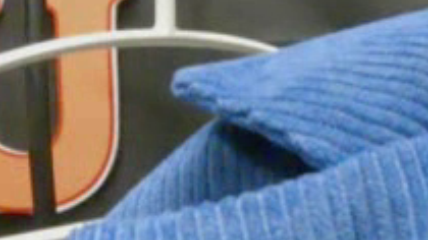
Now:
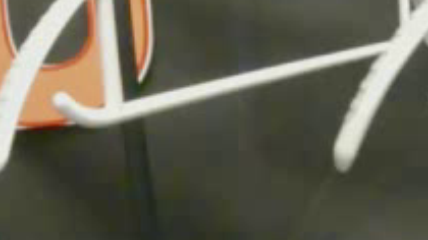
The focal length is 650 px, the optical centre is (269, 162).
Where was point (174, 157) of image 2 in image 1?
out of view
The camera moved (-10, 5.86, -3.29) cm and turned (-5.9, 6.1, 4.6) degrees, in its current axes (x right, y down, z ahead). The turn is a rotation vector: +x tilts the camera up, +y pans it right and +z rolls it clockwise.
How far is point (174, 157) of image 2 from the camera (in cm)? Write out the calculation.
In image 1: out of view, so can't triangulate
Depth by eye ≈ 66.8 cm
